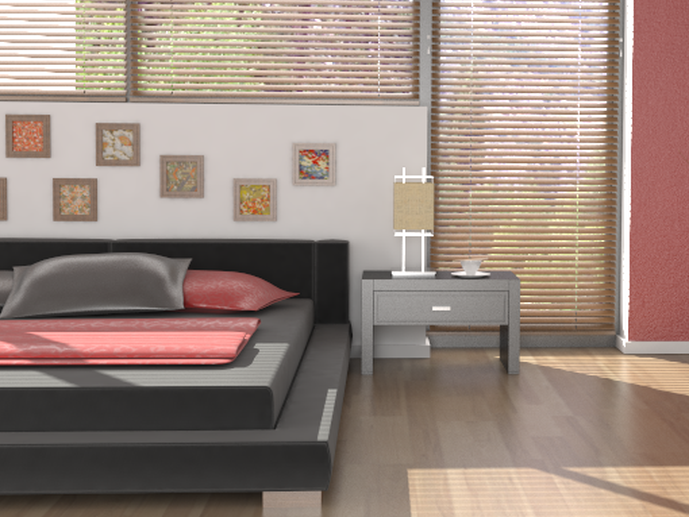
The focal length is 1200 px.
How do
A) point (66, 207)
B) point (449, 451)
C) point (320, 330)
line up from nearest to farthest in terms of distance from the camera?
point (449, 451)
point (320, 330)
point (66, 207)

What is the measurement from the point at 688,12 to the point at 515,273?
5.05 ft

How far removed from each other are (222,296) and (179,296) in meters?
0.17

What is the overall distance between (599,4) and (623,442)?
270cm

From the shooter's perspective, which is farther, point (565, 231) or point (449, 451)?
point (565, 231)

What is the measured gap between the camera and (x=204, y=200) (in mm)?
5715

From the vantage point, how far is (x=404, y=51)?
5912 mm

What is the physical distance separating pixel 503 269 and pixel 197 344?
8.08 feet

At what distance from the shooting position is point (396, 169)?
5674 mm

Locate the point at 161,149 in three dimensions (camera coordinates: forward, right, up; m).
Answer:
(5.70, -0.85, 0.51)

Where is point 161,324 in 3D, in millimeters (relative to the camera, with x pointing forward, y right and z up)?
(4453, -659, -239)

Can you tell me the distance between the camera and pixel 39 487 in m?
3.33

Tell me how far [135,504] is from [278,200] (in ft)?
8.22

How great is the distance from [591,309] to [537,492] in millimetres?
2725

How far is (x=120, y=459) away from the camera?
10.9 ft

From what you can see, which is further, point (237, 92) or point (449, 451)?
point (237, 92)

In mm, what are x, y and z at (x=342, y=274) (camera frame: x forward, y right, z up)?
(5535, -6, -74)

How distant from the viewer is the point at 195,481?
10.9 feet

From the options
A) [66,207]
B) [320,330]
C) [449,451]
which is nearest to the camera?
[449,451]

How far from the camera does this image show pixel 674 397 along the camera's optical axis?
4.75 meters

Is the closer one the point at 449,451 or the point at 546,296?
the point at 449,451

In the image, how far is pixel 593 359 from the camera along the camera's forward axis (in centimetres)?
565

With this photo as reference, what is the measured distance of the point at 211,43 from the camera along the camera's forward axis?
19.4 feet
